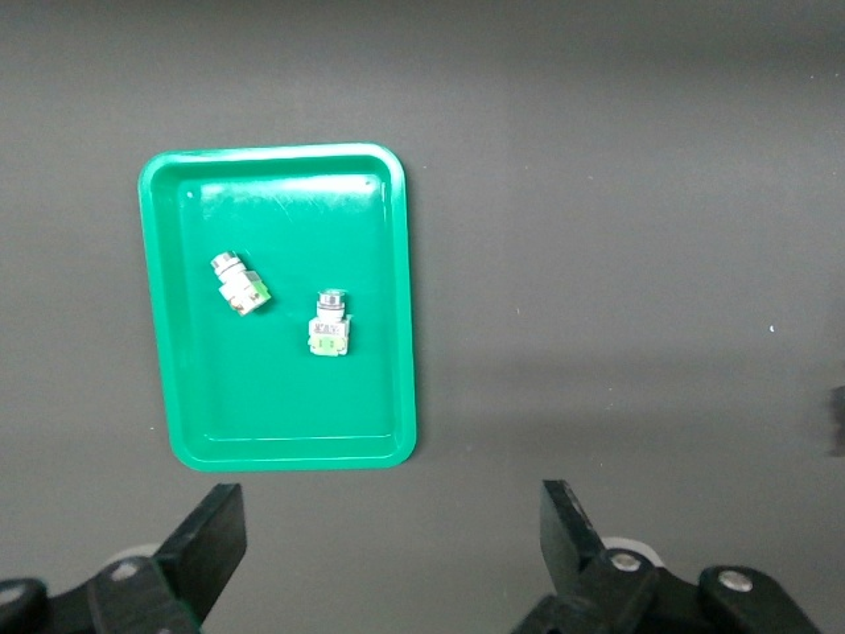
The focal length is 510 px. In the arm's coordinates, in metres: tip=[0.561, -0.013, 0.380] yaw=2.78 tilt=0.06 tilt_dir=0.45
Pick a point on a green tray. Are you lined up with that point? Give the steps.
Green tray: pixel (312, 217)
Spot straight below the gripper: (430, 334)
Error right in the image ≈ -0.121 m
Error up in the image ≈ 0.124 m
Image right, in the arm's axes = (cos(yaw), sin(yaw)) = (cos(2.78), sin(2.78)) = (-0.935, 0.354)
Image up, in the arm's axes = (-sin(yaw), cos(yaw)) = (-0.354, -0.935)
Move = error right * image right + error up * image up = -0.121 * (-0.935, 0.354) + 0.124 * (-0.354, -0.935) = (0.069, -0.159) m
Target = tip + move = (0.561, -0.013) + (0.069, -0.159) = (0.630, -0.172) m
Length of the move = sqrt(0.069^2 + (-0.159)^2) = 0.173 m
Lined up (within 0.02 m)? 0.173 >= 0.02, so no
